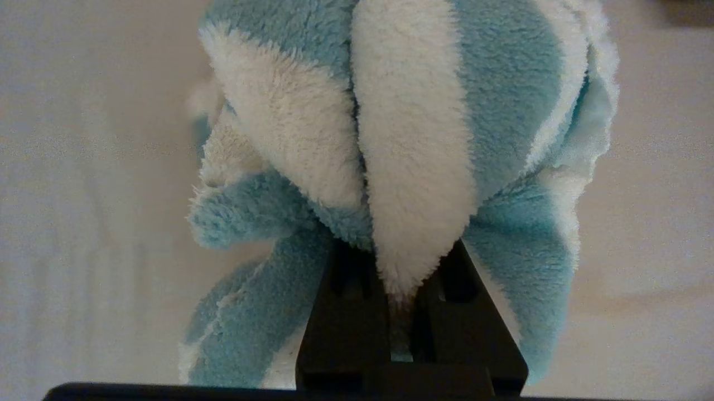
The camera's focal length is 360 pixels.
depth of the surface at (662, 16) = 34 centimeters.
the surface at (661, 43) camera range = 34 centimeters.
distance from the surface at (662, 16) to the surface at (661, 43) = 3 centimeters.
